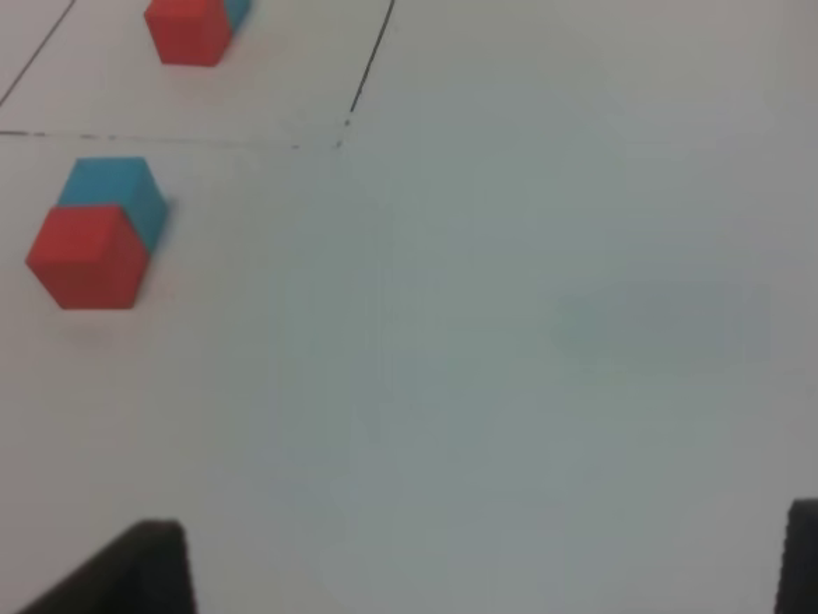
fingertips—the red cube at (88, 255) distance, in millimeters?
379 mm
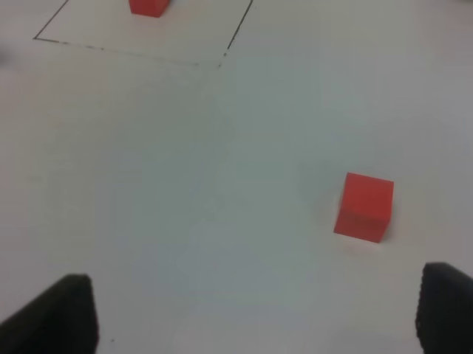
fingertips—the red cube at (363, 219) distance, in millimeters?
275 mm
